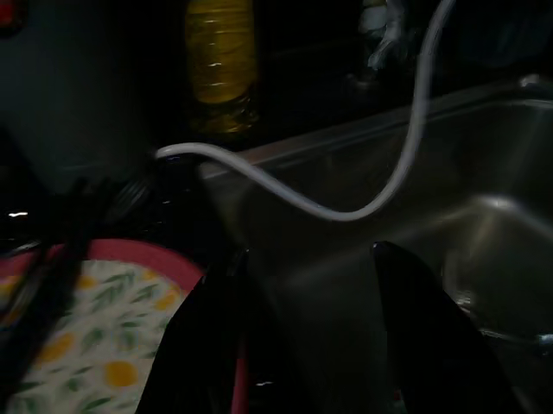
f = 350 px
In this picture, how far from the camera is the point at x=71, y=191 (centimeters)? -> 27.0
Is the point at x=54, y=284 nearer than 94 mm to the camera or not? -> nope
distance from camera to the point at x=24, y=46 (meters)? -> 0.220
